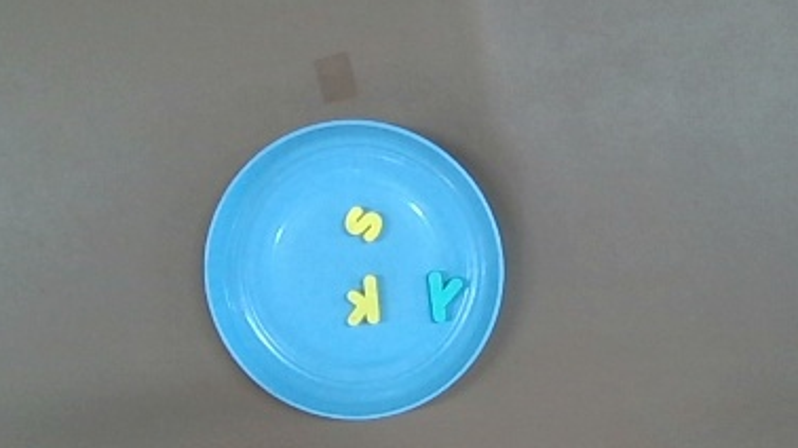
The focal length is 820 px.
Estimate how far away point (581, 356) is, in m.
0.56
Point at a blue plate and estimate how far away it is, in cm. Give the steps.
Position in the image: (353, 244)
Edges: (205, 270), (503, 270)
Span in the image = 503 − 205 = 298 px
Physical span ≈ 19.7 cm
Distance = focal length × physical span ÷ span in the image = 820 × 19.7 ÷ 298 = 54.2 cm
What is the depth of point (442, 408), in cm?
57.2
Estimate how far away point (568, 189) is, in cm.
55.3
